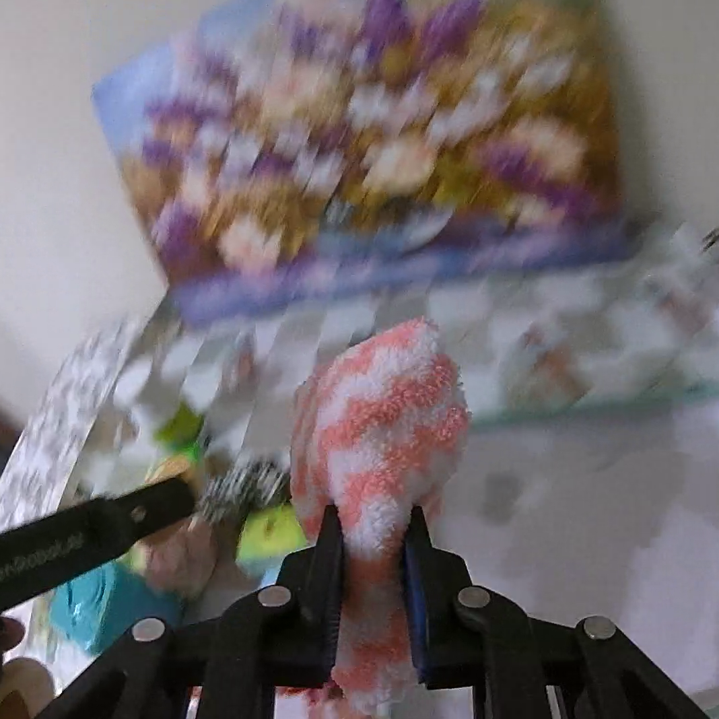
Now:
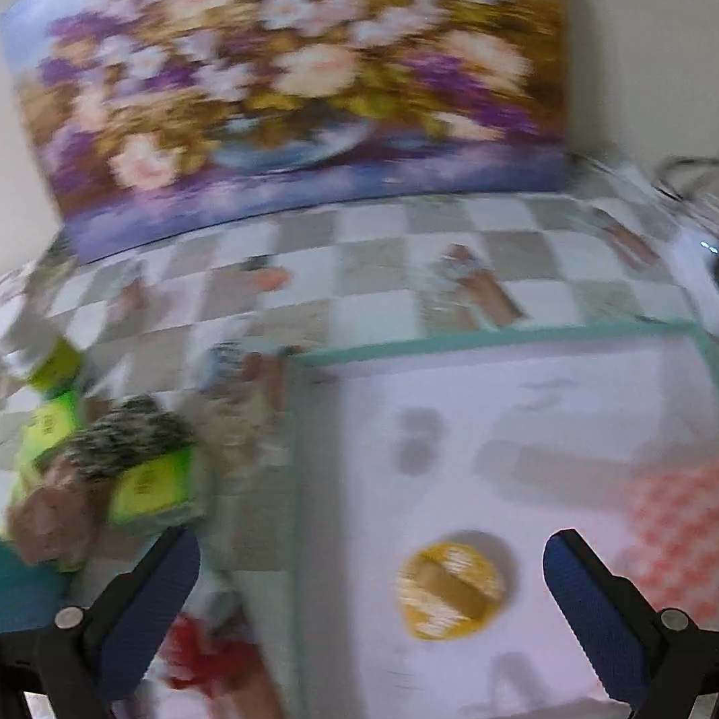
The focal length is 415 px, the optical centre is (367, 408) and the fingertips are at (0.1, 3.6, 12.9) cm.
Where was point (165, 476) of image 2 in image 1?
[286, 524]
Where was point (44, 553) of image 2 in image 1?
[171, 584]
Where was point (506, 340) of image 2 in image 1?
[577, 411]
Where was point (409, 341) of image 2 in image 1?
[494, 413]
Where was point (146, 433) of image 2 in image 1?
[269, 487]
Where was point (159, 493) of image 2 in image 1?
[279, 538]
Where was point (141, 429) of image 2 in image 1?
[264, 483]
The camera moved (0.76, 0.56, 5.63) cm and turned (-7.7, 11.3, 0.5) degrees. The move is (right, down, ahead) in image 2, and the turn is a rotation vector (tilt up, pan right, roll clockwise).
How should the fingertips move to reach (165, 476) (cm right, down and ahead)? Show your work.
Match in image 1: (286, 524)
Lens distortion: too large to triangulate
Depth by eye ≈ 22.8 cm
Right of the camera ≈ -12.2 cm
Down from the camera ≈ 4.1 cm
From the fingertips = (right, down, depth) - fingertips = (-12.2, 4.1, 22.8) - (0.1, 3.6, 12.9) = (-12.3, 0.5, 9.9) cm
If I closed now, would that point be between the fingertips? no
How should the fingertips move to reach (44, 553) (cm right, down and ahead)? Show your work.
Match in image 1: (171, 584)
Lens distortion: too large to triangulate
Depth by eye ≈ 19.1 cm
Right of the camera ≈ -20.4 cm
Down from the camera ≈ 9.2 cm
From the fingertips = (right, down, depth) - fingertips = (-20.4, 9.2, 19.1) - (0.1, 3.6, 12.9) = (-20.5, 5.6, 6.2) cm
If I closed now, would that point be between the fingertips? no
